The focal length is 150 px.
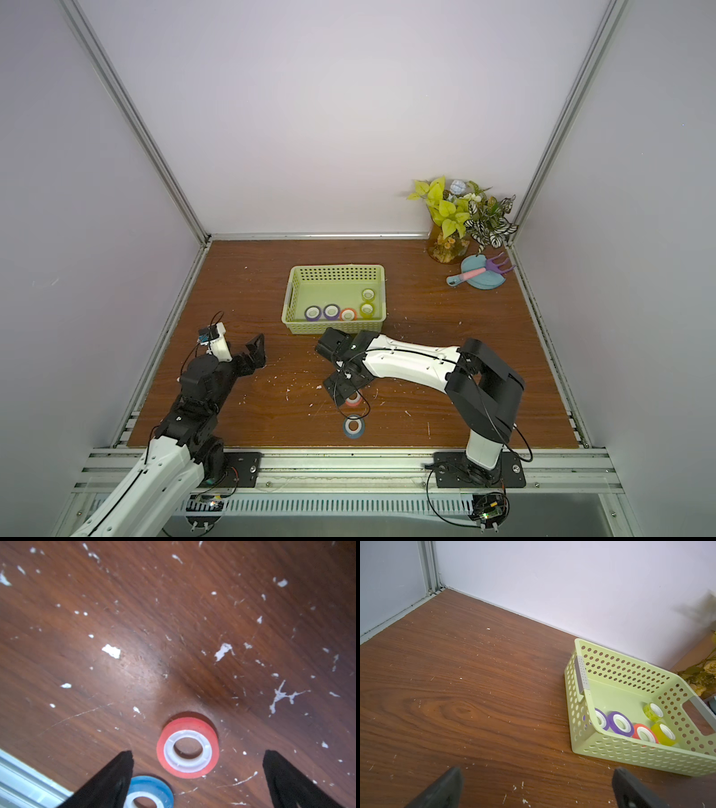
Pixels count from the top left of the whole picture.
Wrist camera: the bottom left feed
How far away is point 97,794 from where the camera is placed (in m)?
0.07

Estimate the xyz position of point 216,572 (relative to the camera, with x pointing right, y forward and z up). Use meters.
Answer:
(0.026, 0.100, 0.065)

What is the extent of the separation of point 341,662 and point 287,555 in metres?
0.09

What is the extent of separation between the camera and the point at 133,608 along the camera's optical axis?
11.1 centimetres

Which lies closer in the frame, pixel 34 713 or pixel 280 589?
pixel 280 589

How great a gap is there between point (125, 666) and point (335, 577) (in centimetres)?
16.1

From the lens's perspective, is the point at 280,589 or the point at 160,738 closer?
the point at 280,589

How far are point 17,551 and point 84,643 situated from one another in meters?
0.07

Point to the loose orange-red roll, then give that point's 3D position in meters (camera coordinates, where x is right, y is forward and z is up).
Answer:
(188, 748), at (0.010, 0.132, -0.061)

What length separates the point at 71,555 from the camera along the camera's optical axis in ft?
0.36

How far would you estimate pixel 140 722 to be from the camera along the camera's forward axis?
13.2 centimetres

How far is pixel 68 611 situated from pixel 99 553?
4.3cm

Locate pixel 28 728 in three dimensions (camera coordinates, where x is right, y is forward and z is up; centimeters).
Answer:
(-12.9, 14.5, -4.4)

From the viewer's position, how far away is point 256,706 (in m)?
0.12

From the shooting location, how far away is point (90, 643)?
120 millimetres

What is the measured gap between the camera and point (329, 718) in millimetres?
113

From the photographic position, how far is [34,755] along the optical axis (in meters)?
0.15
